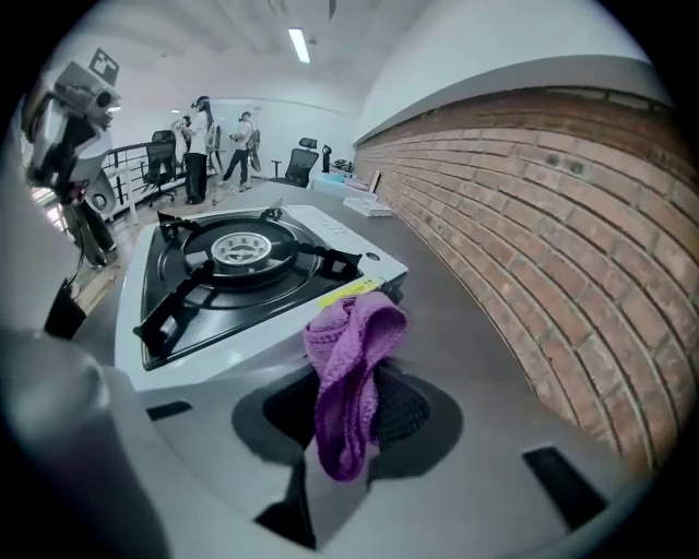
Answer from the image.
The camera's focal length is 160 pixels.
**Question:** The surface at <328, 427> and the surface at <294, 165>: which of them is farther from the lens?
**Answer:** surface at <294, 165>

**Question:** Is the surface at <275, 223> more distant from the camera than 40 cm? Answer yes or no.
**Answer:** No

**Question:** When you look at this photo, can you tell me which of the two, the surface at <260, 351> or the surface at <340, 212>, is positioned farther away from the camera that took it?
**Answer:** surface at <340, 212>

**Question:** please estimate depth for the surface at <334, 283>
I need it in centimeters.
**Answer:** 17.0

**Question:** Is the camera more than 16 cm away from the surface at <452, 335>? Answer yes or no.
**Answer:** Yes

